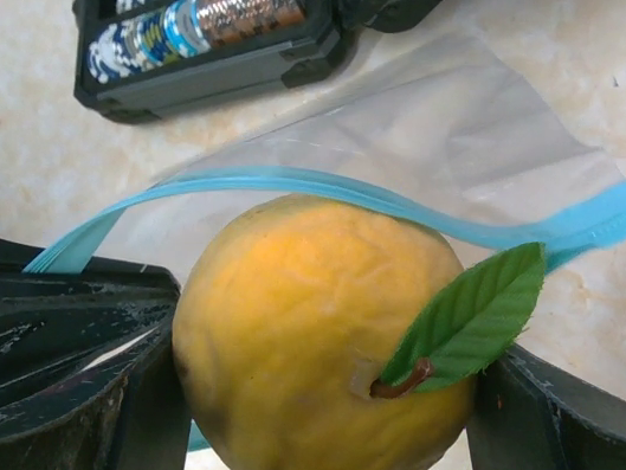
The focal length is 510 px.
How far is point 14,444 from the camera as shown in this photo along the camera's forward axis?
0.063m

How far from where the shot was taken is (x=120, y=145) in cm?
43.6

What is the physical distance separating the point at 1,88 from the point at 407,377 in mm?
565

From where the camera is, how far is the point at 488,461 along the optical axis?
0.115 metres

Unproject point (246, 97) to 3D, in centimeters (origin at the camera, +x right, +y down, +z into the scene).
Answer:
(-4.7, -9.9, 37.7)

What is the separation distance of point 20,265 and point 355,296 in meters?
0.082

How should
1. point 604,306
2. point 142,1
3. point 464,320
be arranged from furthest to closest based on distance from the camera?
1. point 142,1
2. point 604,306
3. point 464,320

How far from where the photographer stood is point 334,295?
0.320ft

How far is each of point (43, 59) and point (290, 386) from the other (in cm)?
51.7

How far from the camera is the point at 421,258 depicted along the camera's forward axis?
107 mm

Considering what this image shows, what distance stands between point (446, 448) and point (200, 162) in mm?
320

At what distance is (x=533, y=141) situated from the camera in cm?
29.3

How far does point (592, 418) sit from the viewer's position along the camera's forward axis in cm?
7.4

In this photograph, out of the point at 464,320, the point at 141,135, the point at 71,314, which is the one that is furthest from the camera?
the point at 141,135

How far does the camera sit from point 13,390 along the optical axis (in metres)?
0.137

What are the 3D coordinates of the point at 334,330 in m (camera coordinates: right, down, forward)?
(0.004, 0.018, 0.096)

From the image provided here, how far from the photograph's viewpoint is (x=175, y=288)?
5.81 inches

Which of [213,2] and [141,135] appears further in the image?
[141,135]

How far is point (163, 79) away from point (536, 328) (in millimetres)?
285

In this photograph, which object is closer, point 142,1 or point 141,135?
point 142,1

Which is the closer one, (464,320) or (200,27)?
(464,320)

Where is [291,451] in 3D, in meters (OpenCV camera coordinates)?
(-0.004, 0.041, 0.097)

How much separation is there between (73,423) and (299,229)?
0.172 ft
